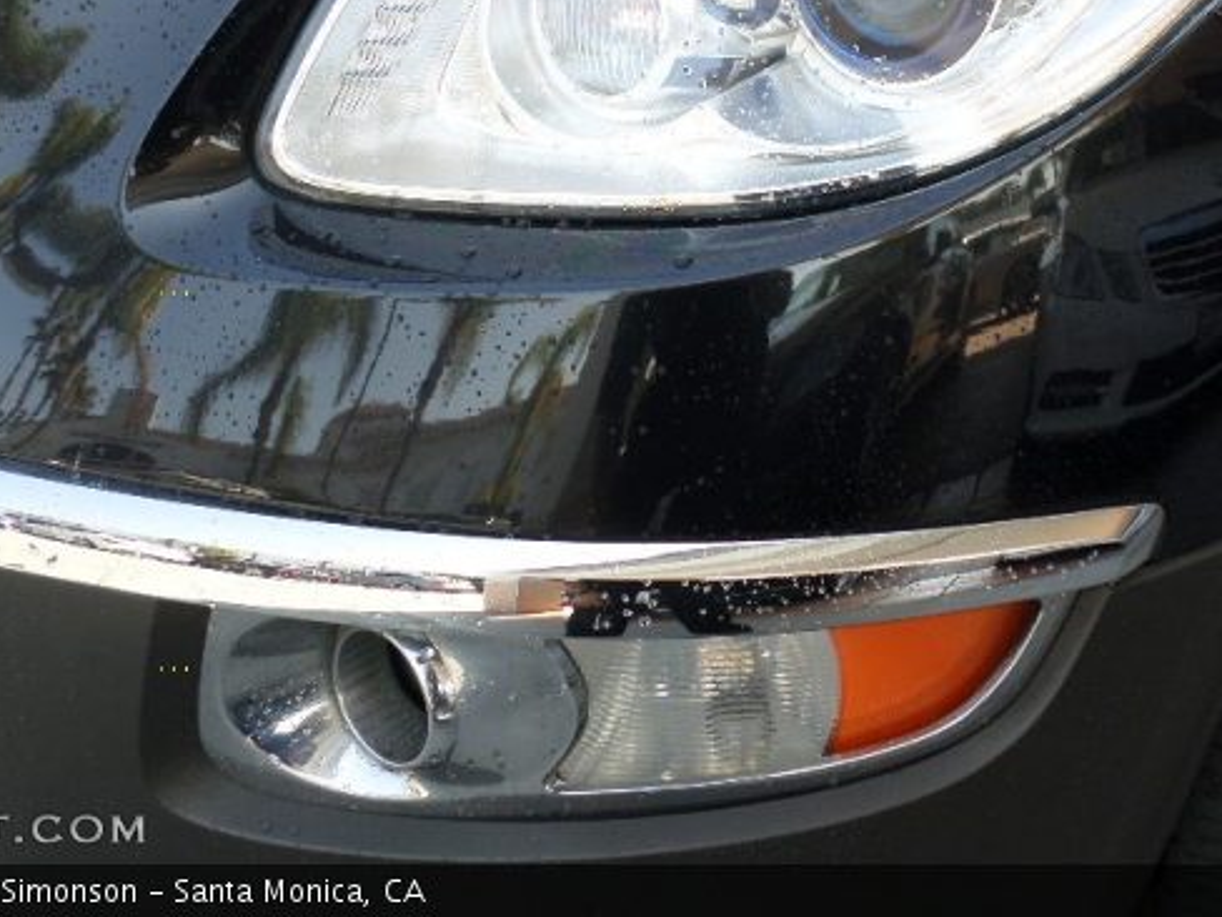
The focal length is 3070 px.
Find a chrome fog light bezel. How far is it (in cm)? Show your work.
Position in the image: (579, 627)
Edges: (204, 740), (1150, 544)
Size in pixels = sqrt((1150 - 204)^2 + (740 - 544)^2) = 966 px
Physical size: about 43.1 cm
Depth = focal length * physical size / size in pixels = 3070 * 43.1 / 966 = 137.0 cm
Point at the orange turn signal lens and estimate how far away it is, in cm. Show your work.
Position in the image: (917, 670)
Edges: (830, 740), (1035, 610)
Size in pixels = sqrt((1035 - 830)^2 + (740 - 610)^2) = 243 px
Physical size: about 10.9 cm
Depth = focal length * physical size / size in pixels = 3070 * 10.9 / 243 = 137.7 cm
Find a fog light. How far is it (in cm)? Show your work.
Position in the image: (587, 707)
Edges: (204, 722), (1007, 677)
Size in pixels = sqrt((1007 - 204)^2 + (722 - 677)^2) = 804 px
Physical size: about 36.1 cm
Depth = focal length * physical size / size in pixels = 3070 * 36.1 / 804 = 137.8 cm
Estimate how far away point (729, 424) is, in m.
1.31
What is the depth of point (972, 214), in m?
1.33
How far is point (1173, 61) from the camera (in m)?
1.37
